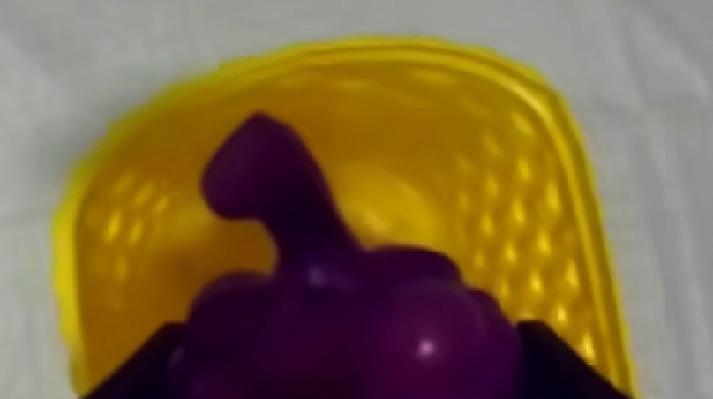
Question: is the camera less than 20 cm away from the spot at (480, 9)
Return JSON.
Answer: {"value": false}

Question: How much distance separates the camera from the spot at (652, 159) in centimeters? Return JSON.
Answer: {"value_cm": 34}

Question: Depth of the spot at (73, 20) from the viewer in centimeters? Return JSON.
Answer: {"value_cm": 31}

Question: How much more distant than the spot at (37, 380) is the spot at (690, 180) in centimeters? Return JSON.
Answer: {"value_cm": 5}

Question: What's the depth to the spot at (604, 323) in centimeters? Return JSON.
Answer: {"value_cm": 23}

